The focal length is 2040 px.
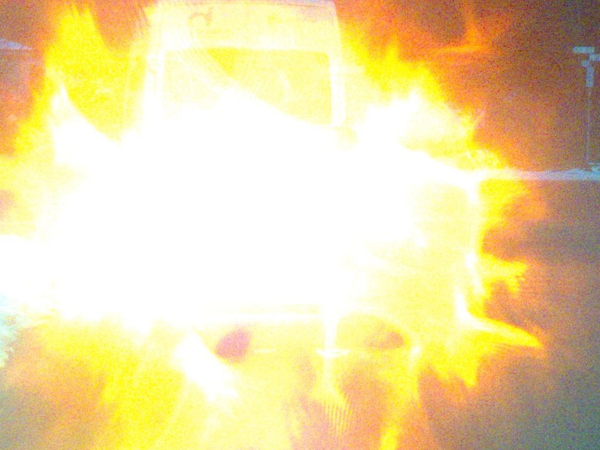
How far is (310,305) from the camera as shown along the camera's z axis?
11.0 meters

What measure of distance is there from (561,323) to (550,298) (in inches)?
81.1

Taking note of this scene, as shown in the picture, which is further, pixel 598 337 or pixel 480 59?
pixel 480 59

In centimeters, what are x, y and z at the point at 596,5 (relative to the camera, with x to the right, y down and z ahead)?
(736, -540, 5038)

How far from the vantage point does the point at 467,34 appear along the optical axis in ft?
198

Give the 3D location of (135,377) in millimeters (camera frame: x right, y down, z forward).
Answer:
(-893, 823, 11130)

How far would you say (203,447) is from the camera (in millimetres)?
10720

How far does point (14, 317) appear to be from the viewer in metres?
14.2

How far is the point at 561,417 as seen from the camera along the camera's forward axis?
1101cm

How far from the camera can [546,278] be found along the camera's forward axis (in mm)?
19785

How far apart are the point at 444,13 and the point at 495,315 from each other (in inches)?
1743

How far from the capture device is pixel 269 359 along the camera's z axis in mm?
11092

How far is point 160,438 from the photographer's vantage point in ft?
35.0

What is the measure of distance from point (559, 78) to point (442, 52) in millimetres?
3807

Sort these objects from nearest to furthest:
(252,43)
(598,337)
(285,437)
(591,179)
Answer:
(285,437) < (598,337) < (252,43) < (591,179)

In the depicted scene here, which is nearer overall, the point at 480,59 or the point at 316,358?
the point at 316,358

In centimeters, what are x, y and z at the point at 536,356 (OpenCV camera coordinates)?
(158, 87, 1363)

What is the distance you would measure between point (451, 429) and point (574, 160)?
36.5 meters

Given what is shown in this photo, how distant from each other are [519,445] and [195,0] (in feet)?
32.1

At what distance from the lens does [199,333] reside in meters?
11.0

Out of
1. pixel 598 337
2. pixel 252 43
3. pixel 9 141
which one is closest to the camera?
pixel 598 337

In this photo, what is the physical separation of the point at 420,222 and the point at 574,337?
4.29 metres

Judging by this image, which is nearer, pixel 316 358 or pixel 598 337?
pixel 316 358
